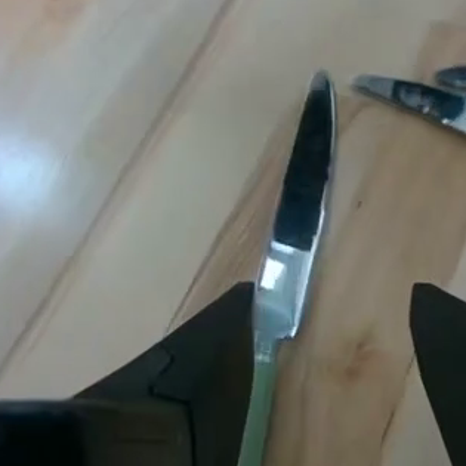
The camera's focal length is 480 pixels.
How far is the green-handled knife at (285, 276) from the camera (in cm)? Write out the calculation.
Physical span ~ 1.8 cm
Edges: (260, 271), (307, 282)
Span in the image = sqrt((307 - 260)**2 + (282 - 271)**2) = 48 px
Distance = focal length * physical span / span in the image = 480 * 1.8 / 48 = 18.0 cm
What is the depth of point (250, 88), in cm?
21.4
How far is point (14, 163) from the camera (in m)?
0.225
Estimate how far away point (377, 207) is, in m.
0.178
